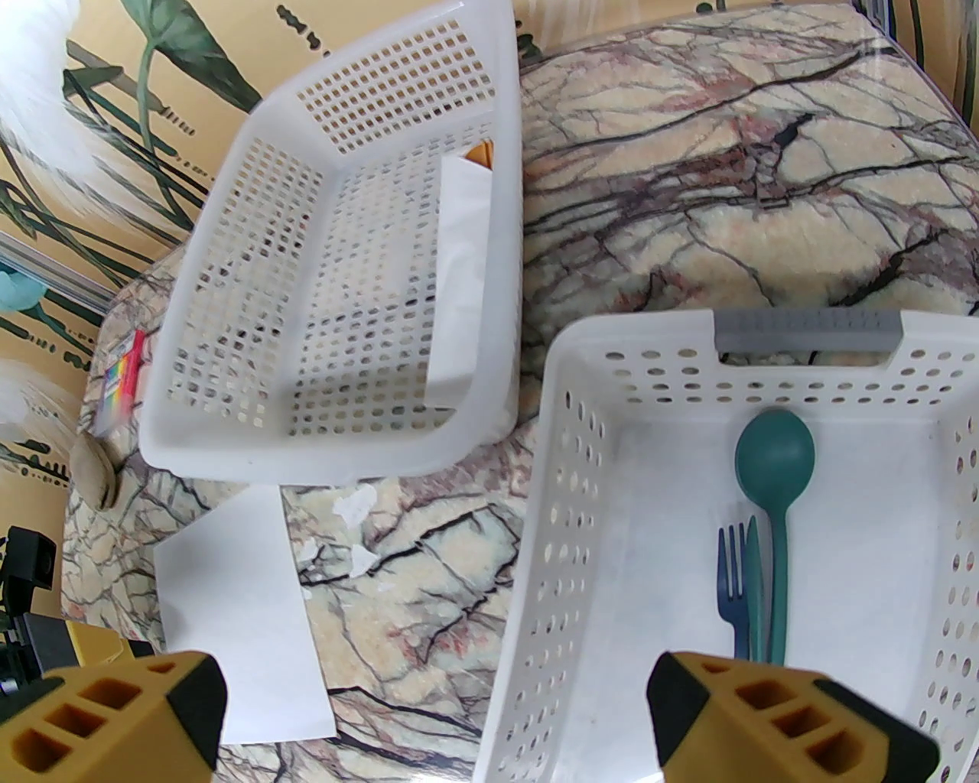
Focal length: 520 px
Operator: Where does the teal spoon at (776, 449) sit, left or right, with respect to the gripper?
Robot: Right.
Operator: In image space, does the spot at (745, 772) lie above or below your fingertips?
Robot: Below.
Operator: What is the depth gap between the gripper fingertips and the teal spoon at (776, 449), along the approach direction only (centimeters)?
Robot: 10.2 centimeters.
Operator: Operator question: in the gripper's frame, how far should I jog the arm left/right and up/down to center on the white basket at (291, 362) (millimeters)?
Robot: 120 millimeters left and 71 millimeters down.
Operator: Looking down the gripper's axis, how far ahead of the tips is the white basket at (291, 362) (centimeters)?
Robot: 30.2 centimeters.
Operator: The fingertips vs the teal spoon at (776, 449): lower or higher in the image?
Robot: Lower.
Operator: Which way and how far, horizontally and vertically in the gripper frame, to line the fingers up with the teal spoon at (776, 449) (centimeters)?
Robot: 14.8 centimeters right and 2.5 centimeters down.
